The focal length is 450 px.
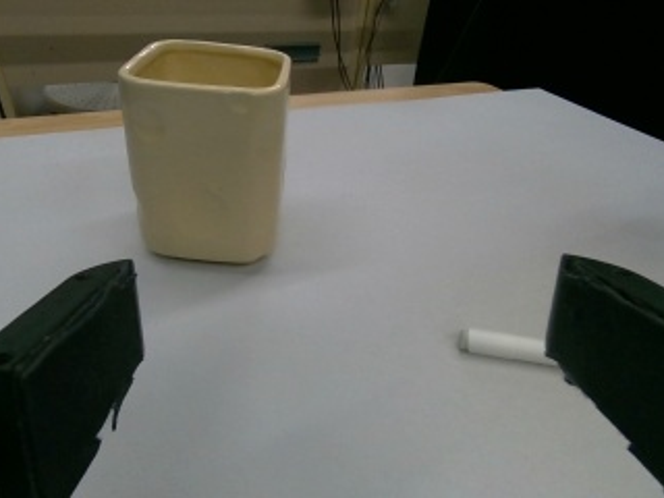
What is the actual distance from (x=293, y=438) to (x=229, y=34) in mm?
1462

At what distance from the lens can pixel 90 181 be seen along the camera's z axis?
0.330m

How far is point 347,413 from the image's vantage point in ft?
0.677

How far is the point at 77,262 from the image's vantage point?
259 millimetres

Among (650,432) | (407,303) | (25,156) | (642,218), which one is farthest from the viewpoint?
(642,218)

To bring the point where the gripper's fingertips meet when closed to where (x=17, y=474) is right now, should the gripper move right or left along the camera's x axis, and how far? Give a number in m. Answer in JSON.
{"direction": "left", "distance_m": 0.042}

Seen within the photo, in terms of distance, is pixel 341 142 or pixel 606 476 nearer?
pixel 606 476

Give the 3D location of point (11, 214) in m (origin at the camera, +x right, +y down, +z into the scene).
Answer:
(-0.215, -0.023, 0.285)

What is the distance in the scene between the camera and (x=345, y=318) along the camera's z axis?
10.02 inches

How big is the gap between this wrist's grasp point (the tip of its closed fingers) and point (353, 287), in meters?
0.163

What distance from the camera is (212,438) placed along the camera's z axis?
18.7cm

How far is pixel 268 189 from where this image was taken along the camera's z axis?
9.55 inches

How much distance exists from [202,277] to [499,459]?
0.588 feet

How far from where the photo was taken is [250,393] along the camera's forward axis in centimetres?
20.7

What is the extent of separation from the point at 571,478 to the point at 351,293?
0.445 feet

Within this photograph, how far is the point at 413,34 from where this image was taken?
172.7 cm

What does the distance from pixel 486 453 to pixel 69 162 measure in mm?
352

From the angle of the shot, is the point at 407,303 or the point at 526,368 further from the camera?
the point at 407,303

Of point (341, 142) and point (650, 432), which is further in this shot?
point (341, 142)

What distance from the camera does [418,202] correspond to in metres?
0.367

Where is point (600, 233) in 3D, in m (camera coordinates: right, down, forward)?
(0.209, -0.012, 0.366)

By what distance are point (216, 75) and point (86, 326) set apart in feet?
0.780

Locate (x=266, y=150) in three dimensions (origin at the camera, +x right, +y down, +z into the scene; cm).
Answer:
(-3.3, -5.0, 22.6)

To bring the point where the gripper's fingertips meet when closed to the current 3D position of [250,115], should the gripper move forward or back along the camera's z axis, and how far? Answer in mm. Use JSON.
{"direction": "forward", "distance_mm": 96}

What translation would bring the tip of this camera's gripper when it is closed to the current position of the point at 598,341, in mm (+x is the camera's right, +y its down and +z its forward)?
(45, 8, -33)

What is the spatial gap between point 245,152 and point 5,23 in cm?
129.0

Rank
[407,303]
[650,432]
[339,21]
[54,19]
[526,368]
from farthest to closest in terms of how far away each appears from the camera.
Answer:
[339,21] → [54,19] → [407,303] → [526,368] → [650,432]
